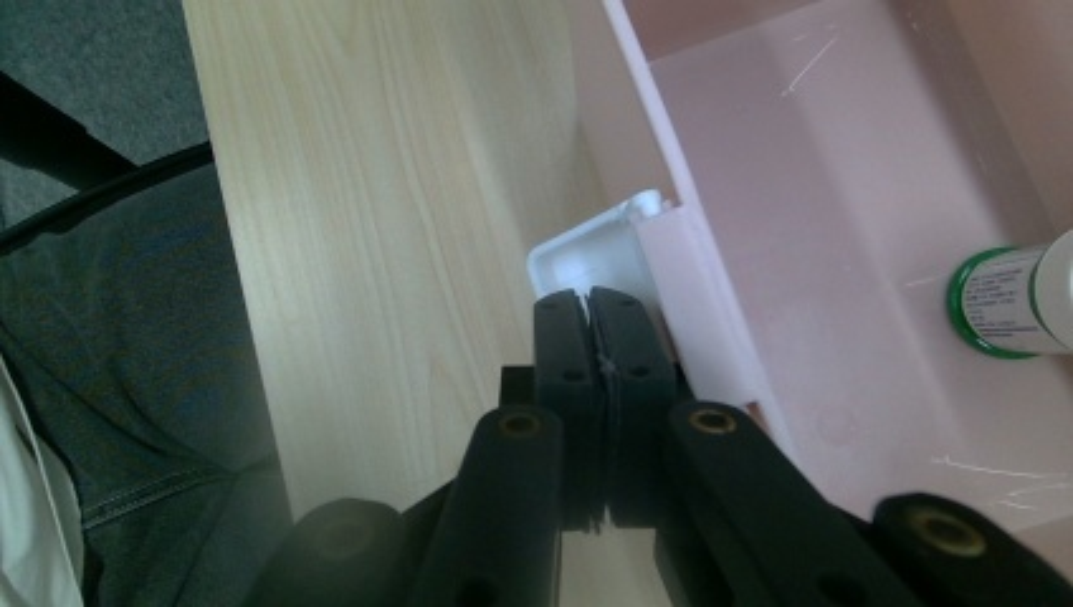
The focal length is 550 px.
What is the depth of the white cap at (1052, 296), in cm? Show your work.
Actual span: about 2.7 cm
Opposite edges: (1052, 244), (1052, 335)
Apparent span = 335 - 244 = 91 px
Depth = focal length * actual span / apparent span = 550 * 2.7 / 91 = 16.3 cm
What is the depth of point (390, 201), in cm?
22.9
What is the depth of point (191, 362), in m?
0.31
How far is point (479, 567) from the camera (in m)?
0.05
